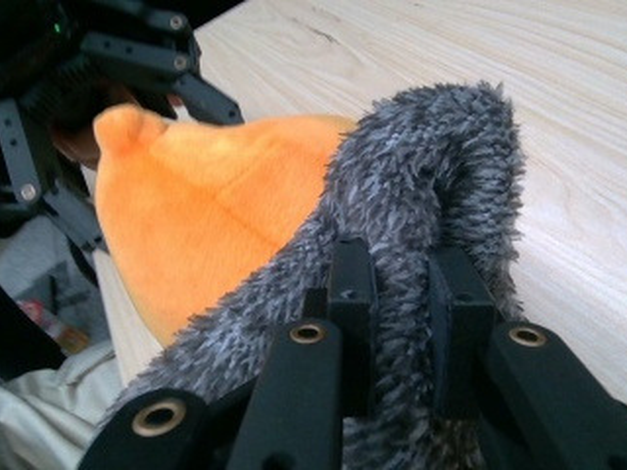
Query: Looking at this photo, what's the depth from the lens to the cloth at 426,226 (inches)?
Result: 3.5 inches
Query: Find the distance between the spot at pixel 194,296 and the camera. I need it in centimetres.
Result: 14.7 centimetres
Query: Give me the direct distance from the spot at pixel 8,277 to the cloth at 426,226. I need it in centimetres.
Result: 181.7 centimetres
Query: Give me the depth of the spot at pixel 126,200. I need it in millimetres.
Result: 153 millimetres
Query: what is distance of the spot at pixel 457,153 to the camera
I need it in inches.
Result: 3.6 inches
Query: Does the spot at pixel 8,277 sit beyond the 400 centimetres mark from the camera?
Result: no
